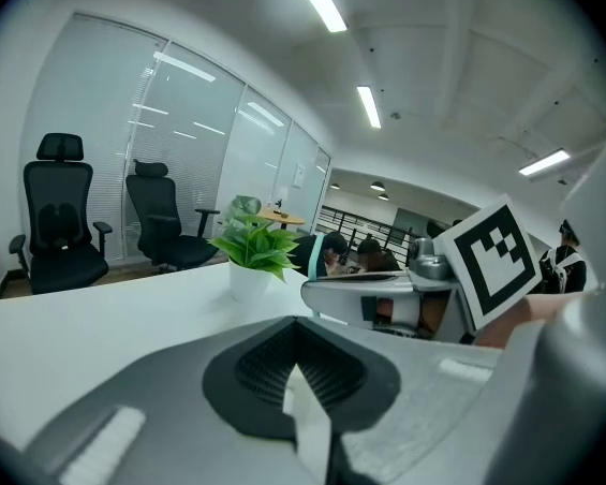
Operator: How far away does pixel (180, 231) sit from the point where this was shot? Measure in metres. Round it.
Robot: Close to 1.26 metres.
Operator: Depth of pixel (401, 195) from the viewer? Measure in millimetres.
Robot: Roughly 4134 millimetres.
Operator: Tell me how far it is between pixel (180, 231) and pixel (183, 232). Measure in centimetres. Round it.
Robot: Roughly 47 centimetres.
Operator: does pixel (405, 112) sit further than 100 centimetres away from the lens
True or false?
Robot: true
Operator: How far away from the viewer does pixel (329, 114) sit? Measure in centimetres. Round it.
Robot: It's about 288 centimetres away.
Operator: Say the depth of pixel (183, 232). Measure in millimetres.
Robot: Its depth is about 1630 millimetres.
